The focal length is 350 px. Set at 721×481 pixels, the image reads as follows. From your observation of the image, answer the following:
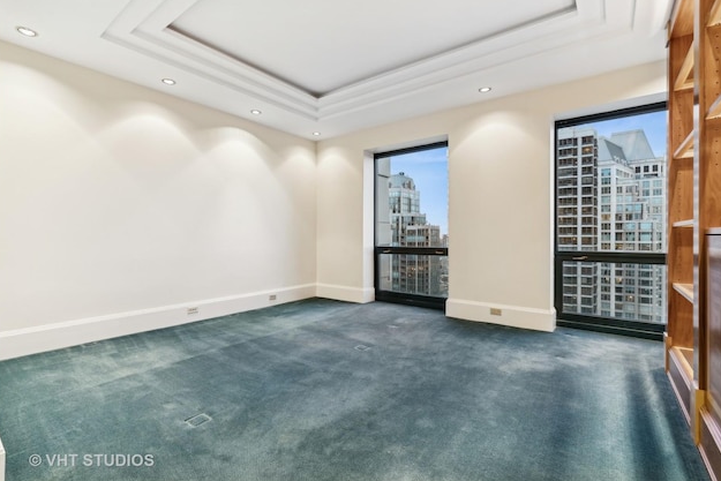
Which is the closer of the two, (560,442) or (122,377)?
(560,442)

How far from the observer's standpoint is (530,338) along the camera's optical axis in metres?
3.49

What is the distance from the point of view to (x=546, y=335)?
3608mm

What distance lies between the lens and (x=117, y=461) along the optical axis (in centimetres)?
162

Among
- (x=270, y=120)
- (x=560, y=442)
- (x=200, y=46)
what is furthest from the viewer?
(x=270, y=120)

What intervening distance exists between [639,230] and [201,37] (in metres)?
4.61

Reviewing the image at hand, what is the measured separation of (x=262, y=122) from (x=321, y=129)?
852mm

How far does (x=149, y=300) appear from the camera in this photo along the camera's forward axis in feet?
12.5

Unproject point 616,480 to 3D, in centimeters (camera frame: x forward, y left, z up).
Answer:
(150, -109, -102)

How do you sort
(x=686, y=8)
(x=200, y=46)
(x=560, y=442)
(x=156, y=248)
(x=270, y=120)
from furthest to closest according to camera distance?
(x=270, y=120) → (x=156, y=248) → (x=200, y=46) → (x=686, y=8) → (x=560, y=442)

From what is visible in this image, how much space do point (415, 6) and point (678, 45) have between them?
1946mm

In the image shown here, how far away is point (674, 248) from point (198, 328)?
14.3 ft

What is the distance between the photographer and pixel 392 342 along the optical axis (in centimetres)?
340

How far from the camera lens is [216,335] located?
364 centimetres

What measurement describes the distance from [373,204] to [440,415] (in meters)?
3.83

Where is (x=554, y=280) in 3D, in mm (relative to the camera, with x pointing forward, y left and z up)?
(3930, -2157, -448)

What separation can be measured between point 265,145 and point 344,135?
4.07 ft

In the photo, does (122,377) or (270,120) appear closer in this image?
(122,377)

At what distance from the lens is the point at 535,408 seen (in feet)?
6.90

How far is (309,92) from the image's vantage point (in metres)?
4.41

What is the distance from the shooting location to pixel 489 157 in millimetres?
4121

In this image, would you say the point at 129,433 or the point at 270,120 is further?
the point at 270,120

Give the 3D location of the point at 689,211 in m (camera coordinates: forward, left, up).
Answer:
(2.48, -2.30, 0.20)
